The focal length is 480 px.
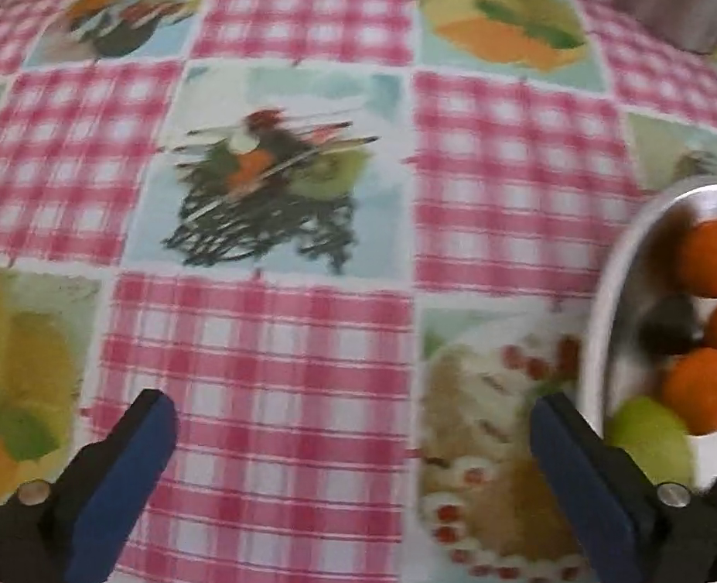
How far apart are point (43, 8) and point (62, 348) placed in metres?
0.264

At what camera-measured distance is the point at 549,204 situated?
0.205 m

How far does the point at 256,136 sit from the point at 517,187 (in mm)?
124

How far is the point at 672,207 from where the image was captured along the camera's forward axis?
6.83 inches

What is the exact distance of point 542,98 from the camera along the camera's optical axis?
0.749ft

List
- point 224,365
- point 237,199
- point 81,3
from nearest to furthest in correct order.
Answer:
point 224,365 → point 237,199 → point 81,3

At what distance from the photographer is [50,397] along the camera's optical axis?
0.163m

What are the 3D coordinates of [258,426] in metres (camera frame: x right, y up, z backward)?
(-0.036, -0.050, -0.167)

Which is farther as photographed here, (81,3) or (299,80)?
(81,3)

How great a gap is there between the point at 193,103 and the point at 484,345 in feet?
0.589

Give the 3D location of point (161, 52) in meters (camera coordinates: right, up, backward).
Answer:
(-0.112, 0.135, -0.228)

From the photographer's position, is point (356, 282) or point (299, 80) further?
point (299, 80)

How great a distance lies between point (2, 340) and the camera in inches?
6.63

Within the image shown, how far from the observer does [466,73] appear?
0.230 m

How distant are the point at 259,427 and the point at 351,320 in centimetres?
5.4

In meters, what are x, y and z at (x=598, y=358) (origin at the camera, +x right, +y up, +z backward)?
(0.082, -0.024, -0.147)

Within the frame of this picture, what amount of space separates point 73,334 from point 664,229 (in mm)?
260

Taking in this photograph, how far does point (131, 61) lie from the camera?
0.225 m

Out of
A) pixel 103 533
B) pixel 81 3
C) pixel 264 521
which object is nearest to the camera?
pixel 103 533

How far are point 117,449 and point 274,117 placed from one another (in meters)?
0.179

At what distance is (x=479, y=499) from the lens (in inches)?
6.32

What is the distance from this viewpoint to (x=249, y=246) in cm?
19.1

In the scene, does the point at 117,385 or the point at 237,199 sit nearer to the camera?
the point at 117,385
